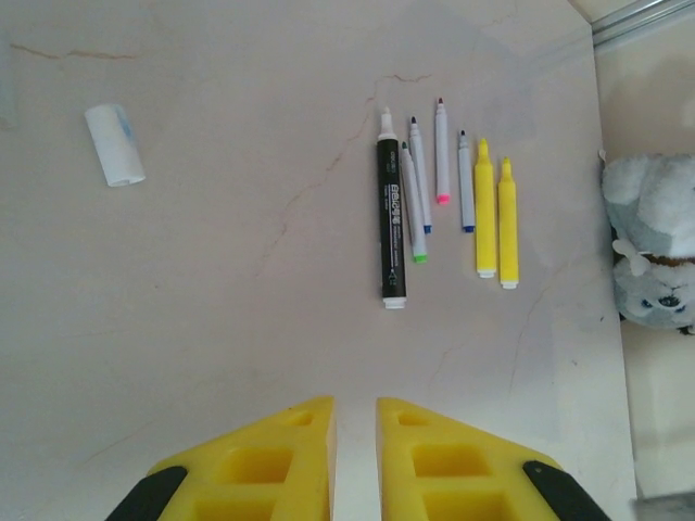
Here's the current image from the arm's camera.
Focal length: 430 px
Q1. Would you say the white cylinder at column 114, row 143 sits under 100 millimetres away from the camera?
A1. No

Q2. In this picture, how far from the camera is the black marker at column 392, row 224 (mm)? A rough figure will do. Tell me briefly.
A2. 279 millimetres, roughly.

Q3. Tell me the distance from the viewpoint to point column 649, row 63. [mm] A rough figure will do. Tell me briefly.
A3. Roughly 618 millimetres.

